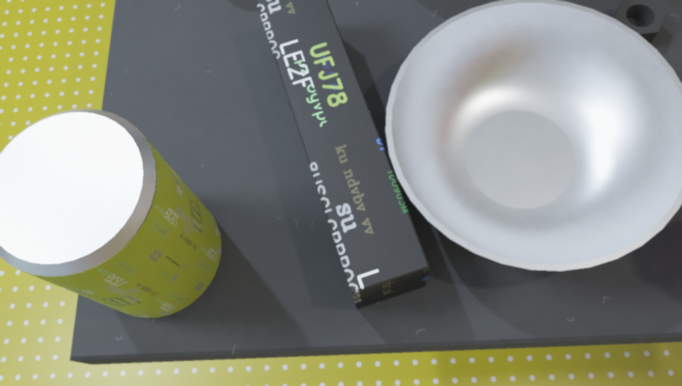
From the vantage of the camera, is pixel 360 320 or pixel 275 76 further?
pixel 275 76

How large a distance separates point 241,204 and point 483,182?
14.1 cm

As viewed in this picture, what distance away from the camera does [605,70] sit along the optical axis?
1.111 ft

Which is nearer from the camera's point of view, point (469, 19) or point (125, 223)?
point (125, 223)

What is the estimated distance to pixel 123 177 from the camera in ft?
0.800

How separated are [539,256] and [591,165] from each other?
0.073 meters

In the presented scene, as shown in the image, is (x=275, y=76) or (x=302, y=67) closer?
(x=302, y=67)

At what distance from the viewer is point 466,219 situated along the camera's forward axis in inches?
12.87

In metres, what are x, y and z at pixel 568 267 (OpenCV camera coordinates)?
(0.105, 0.034, 0.279)

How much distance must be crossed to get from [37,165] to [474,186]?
0.222m

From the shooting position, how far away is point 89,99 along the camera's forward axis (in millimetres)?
1143

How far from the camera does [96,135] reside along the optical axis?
0.252 m

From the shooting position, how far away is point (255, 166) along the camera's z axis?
0.363m

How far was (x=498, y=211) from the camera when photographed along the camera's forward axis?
1.101 ft

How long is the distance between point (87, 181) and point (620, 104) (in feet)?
0.913

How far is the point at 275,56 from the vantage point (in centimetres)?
33.5

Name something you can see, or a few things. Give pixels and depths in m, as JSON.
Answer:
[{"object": "box", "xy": [344, 153], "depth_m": 0.311}, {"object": "bowl", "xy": [539, 134], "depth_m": 0.351}]

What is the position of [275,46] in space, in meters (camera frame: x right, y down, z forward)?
(-0.037, -0.082, 0.338)
